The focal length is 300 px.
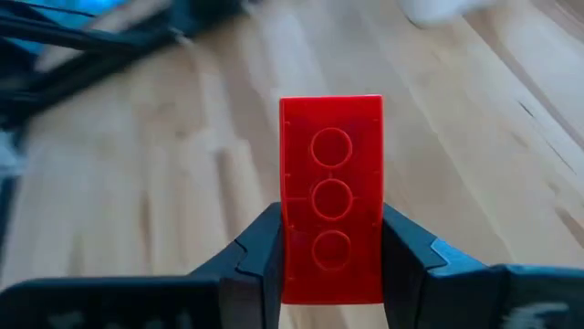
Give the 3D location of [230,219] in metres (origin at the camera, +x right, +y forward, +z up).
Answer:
(-0.069, 0.305, -0.055)

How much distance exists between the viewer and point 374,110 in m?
0.089

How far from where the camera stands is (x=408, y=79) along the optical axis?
0.309 m

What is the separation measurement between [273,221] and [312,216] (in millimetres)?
12

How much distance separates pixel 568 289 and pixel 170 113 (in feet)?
1.400

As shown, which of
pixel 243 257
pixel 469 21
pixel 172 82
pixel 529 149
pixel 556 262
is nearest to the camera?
pixel 243 257

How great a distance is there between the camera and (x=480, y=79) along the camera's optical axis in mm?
284

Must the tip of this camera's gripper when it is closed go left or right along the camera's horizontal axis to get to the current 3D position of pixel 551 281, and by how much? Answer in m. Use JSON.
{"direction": "right", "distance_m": 0.020}

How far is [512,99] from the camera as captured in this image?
267 mm

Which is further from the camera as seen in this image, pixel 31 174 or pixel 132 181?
pixel 31 174

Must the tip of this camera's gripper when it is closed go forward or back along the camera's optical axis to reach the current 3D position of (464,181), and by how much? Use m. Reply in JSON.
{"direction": "forward", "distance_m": 0.143}

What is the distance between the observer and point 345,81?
332 millimetres

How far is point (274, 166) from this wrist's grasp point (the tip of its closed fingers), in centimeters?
21.0

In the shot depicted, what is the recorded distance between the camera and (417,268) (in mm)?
65

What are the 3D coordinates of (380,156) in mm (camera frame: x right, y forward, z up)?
(25, 89, 3)

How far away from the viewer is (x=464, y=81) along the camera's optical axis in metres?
0.288

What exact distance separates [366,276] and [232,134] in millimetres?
288

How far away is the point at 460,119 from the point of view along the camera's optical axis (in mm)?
274

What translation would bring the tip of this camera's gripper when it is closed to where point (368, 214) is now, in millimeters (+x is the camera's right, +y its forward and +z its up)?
(11, -20, 4)

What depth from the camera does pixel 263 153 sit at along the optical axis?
0.327 meters

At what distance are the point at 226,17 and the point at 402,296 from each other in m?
0.461

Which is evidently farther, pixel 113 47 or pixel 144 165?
pixel 113 47

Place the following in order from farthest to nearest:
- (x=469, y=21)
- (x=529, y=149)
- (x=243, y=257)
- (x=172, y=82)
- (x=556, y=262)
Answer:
(x=172, y=82)
(x=469, y=21)
(x=529, y=149)
(x=556, y=262)
(x=243, y=257)

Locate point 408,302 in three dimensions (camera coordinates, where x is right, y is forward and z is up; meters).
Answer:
(0.026, 0.070, -0.032)

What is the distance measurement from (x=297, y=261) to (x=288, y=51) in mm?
338

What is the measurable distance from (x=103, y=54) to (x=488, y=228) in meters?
0.569

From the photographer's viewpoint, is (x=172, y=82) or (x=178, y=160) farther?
(x=172, y=82)
